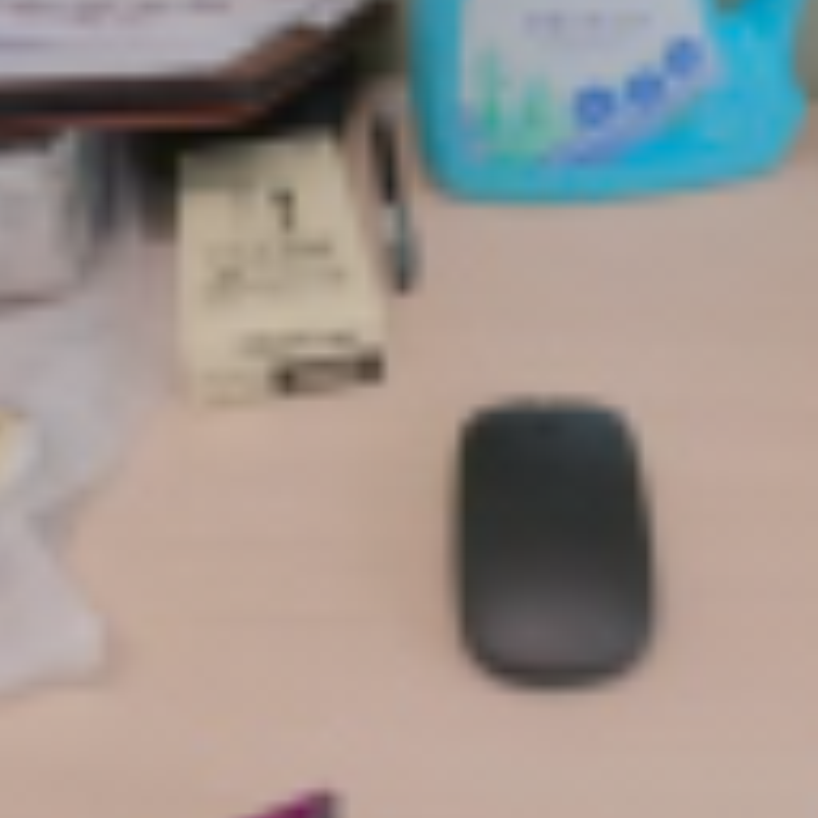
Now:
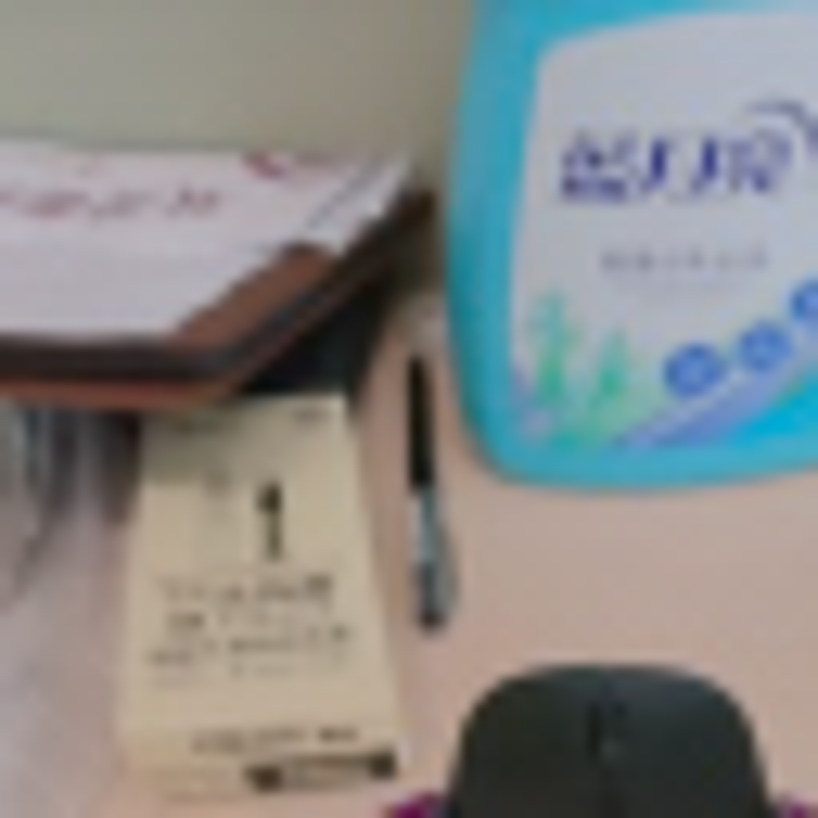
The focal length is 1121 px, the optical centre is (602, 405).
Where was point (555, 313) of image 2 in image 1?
[493, 62]
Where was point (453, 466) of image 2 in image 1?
[414, 189]
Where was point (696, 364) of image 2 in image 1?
[597, 101]
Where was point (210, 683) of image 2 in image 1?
[247, 307]
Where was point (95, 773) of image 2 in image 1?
[155, 391]
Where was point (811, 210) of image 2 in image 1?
out of view
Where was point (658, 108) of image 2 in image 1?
out of view
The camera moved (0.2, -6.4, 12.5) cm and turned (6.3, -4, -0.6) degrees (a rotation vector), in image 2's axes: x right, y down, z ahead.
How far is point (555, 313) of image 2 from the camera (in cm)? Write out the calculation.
Match in image 1: (493, 62)
Lens distortion: too large to triangulate
Depth by eye: about 34.2 cm
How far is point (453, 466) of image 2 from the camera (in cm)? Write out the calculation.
Match in image 1: (414, 189)
Lens distortion: small
Without the rotation = (414, 189) rotated by (-6.3, 4, 0.6) degrees = (497, 315)
Shift in y = 315 - 466 = -151 px
Pixels from centre = 315 - 405 = -90 px
Depth = (focal length * move down - pixels from centre * move ahead) / shift = (1121 * (-6.4) - (-90) * 12.5) / (-151) = (-7174.4 - (-1125)) / (-151) = -6049.4 / (-151) = 40.1 cm
